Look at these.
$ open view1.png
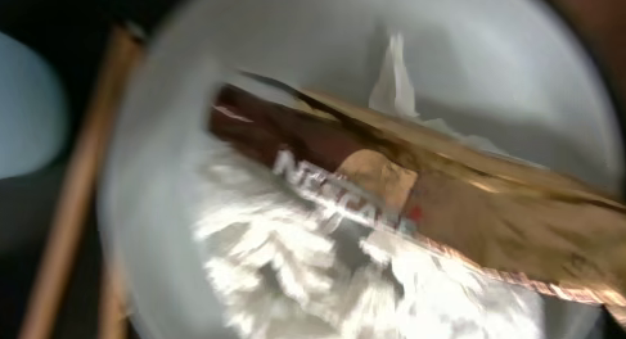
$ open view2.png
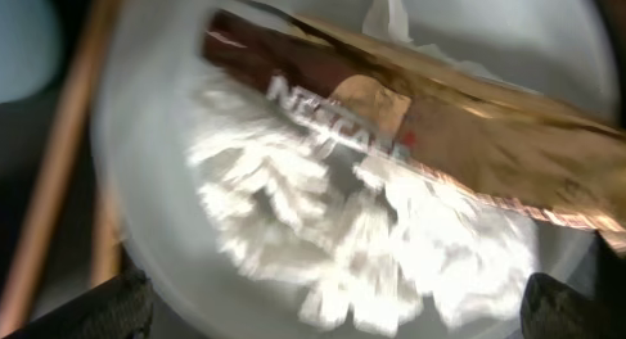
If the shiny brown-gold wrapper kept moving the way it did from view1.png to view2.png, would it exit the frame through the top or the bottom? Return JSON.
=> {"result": "the top"}
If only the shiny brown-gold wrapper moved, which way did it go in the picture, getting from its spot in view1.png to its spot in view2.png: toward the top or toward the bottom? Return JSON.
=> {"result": "toward the top"}
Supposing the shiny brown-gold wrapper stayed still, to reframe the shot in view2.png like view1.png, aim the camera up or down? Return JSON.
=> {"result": "up"}
